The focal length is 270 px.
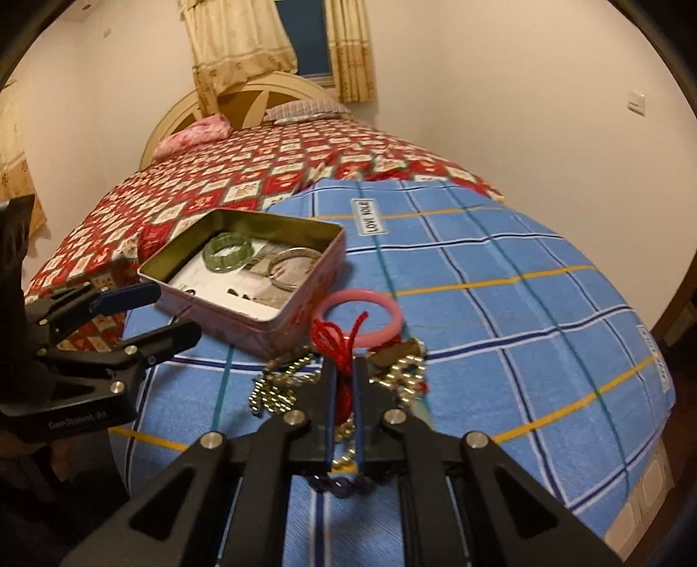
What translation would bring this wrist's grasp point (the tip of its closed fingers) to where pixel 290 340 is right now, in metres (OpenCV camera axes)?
(-0.040, -0.002, 0.078)

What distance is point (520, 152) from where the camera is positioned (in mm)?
1048

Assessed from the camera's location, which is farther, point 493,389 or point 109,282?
point 109,282

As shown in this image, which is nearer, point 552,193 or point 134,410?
point 134,410

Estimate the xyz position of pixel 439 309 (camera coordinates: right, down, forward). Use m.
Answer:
(0.092, 0.011, 0.235)

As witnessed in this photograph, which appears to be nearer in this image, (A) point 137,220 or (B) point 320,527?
(B) point 320,527

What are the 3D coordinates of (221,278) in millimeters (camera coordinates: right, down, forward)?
(-136, -22, 287)

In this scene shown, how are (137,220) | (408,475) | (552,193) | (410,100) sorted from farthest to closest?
(410,100) > (552,193) > (137,220) > (408,475)

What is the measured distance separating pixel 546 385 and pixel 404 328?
138mm

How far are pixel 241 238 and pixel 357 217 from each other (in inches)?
6.37

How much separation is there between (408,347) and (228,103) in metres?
2.363

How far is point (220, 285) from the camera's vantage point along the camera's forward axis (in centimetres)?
28.0

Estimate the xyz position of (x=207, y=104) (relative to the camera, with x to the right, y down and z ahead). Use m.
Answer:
(-1.068, -1.560, 1.530)

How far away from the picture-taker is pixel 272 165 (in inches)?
25.18

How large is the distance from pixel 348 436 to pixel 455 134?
208.6 centimetres

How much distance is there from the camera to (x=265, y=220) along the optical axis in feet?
1.017

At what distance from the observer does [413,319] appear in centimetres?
23.0

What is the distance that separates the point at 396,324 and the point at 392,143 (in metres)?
0.822

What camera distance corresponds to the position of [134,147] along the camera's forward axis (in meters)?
1.558

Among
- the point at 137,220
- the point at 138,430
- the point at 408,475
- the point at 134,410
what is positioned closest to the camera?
the point at 408,475

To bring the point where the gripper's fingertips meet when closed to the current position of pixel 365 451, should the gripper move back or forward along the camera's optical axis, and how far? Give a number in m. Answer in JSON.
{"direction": "back", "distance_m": 0.067}

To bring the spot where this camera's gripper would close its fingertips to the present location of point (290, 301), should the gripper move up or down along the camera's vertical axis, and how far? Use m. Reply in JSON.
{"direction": "up", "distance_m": 0.034}

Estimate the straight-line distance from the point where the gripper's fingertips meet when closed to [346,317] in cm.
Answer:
11.4

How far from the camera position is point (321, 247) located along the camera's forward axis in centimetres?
30.5

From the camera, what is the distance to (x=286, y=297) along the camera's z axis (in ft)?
0.858

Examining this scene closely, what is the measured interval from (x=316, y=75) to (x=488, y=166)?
5.178ft

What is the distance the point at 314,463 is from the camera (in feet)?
0.199
